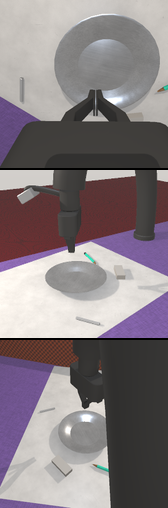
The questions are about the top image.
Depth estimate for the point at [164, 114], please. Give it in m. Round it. 0.31 meters.
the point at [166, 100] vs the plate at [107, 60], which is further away The point at [166, 100].
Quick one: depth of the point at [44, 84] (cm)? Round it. 29 centimeters.
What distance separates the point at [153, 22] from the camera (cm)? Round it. 22 centimeters.
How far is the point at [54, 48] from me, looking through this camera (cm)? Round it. 25 centimeters.
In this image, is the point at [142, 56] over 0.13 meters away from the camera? Yes.
